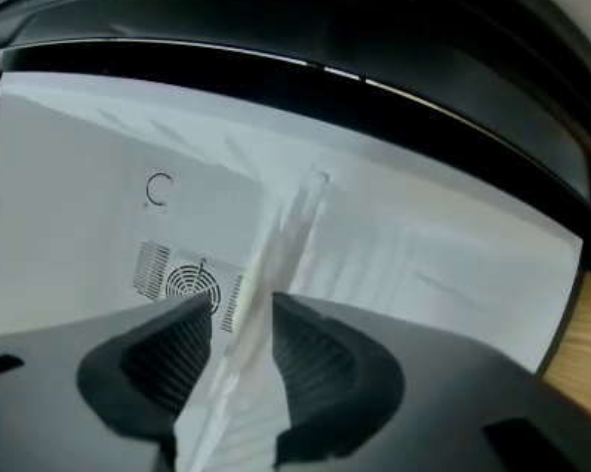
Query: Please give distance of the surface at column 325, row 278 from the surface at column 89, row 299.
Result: 32.3 centimetres.
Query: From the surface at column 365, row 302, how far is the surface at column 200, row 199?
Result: 25.2 centimetres.
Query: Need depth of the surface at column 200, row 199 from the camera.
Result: 26.6 centimetres.
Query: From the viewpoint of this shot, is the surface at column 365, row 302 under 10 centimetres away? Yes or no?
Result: No.
